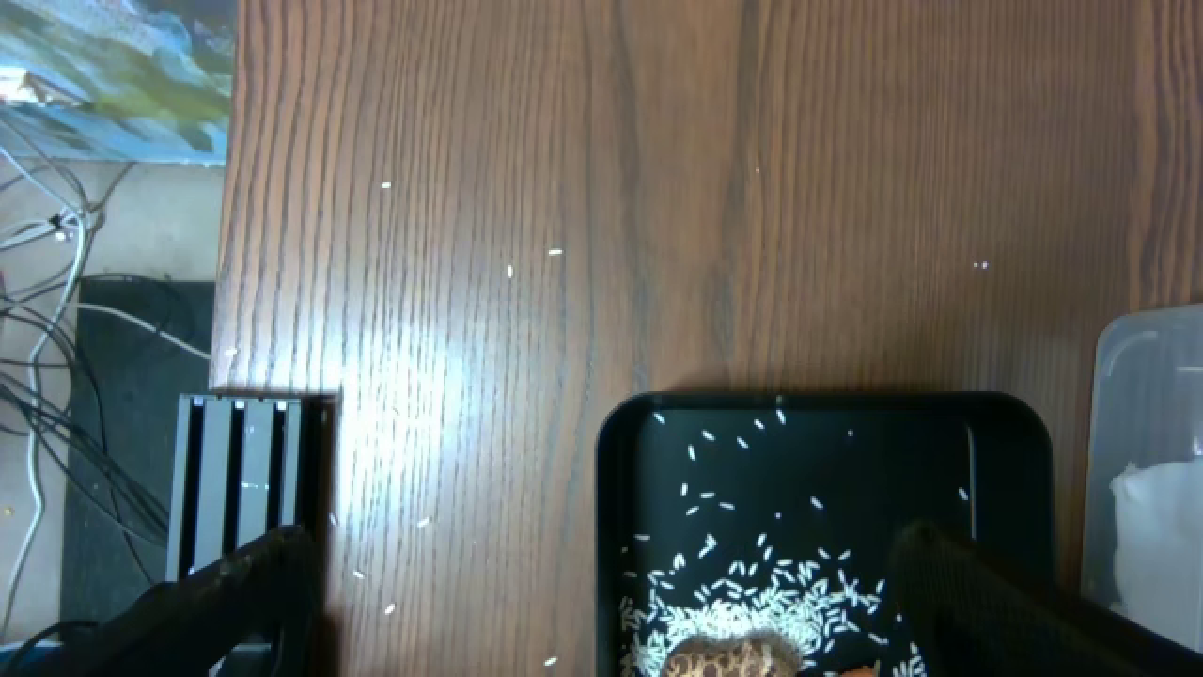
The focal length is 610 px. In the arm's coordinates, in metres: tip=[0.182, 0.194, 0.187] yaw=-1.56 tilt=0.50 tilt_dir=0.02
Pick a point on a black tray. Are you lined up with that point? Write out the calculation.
Black tray: pixel (884, 454)
Where the gripper would land: (604, 437)
Gap right in the picture ≈ 0.132 m
Gap up in the picture ≈ -0.010 m
Picture right, in the arm's axes = (cos(yaw), sin(yaw)) = (cos(-1.56), sin(-1.56)) = (0.011, -1.000)
Picture up, in the arm's axes = (-sin(yaw), cos(yaw)) = (1.000, 0.011)
Move = gap right · picture right + gap up · picture up = 0.132 · (0.011, -1.000) + (-0.010) · (1.000, 0.011) = (-0.009, -0.132) m
Target = tip + move = (0.182, 0.194) + (-0.009, -0.132) = (0.173, 0.062) m
Length of the move = √((-0.009)² + (-0.132)²) = 0.132 m
Lined up (within 0.02 m)? 0.132 ≥ 0.02, so no
